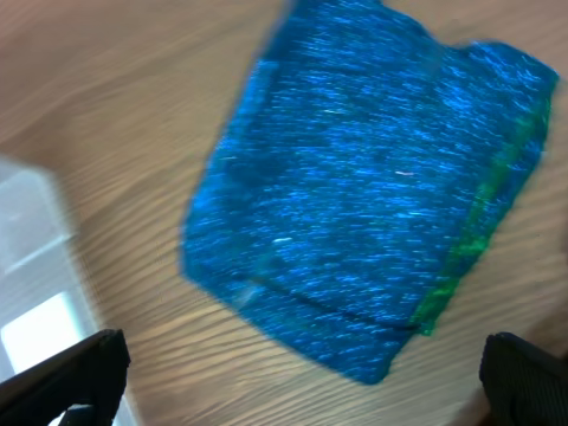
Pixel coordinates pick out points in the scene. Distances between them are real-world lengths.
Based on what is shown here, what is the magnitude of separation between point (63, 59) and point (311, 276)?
304 mm

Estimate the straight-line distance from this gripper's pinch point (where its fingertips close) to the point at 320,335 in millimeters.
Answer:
183

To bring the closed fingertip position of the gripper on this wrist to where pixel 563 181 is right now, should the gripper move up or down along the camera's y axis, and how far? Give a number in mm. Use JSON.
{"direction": "up", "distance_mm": 55}

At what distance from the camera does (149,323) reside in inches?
12.66

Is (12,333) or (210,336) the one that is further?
(12,333)

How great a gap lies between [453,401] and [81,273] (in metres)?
0.31

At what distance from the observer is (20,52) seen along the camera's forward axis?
1.226ft

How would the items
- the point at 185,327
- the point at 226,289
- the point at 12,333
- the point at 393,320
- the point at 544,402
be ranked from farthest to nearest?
the point at 12,333, the point at 185,327, the point at 226,289, the point at 393,320, the point at 544,402

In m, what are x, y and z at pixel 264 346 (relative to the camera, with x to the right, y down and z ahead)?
(-0.014, 0.102, 0.295)

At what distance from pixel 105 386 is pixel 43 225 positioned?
12.39 inches

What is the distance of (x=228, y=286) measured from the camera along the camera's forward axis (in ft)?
0.94

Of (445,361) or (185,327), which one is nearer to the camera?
(445,361)

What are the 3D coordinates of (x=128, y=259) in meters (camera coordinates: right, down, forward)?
(-0.131, 0.039, 0.330)

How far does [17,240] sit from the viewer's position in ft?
1.17

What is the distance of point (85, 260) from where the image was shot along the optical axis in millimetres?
341

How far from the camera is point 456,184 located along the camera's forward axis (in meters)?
0.24

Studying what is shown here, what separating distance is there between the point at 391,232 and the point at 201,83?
197mm

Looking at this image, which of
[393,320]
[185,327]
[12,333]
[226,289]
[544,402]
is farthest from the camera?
[12,333]

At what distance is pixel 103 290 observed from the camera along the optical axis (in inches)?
13.19

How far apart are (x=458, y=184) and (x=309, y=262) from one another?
0.362ft

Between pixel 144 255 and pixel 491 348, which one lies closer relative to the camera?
pixel 491 348

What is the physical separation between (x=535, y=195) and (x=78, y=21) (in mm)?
408

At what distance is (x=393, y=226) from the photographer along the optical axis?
0.25 meters

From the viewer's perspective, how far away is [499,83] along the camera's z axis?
23.3 centimetres

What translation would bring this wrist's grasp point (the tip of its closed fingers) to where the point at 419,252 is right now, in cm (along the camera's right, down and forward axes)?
(8.4, -0.8, 15.2)

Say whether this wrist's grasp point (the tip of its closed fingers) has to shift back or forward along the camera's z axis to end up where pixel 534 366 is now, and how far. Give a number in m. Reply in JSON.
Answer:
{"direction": "back", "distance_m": 0.023}

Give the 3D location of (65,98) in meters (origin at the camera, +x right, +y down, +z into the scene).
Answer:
(-0.198, -0.104, 0.357)
